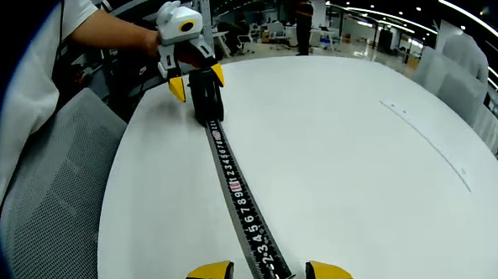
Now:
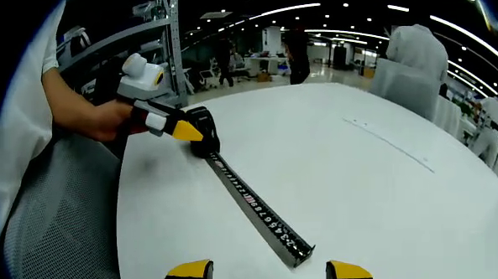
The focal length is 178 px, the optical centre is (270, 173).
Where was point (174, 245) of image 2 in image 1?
[146, 227]
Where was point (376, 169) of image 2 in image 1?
[409, 175]
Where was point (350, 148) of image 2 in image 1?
[383, 140]
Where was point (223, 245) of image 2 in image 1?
[193, 240]
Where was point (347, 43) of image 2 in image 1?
[394, 29]
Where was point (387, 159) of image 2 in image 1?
[424, 165]
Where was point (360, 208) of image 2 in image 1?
[377, 227]
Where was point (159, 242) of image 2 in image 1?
[134, 220]
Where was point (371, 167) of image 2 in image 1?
[404, 171]
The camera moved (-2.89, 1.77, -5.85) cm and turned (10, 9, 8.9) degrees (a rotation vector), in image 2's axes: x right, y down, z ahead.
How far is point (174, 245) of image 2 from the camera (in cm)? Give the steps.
Same point in image 1: (146, 227)
Lens distortion: too large to triangulate
Estimated depth ~ 17.2 cm
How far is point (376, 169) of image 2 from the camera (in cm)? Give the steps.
Same point in image 1: (409, 175)
Lens distortion: too large to triangulate
Estimated depth ~ 26.7 cm
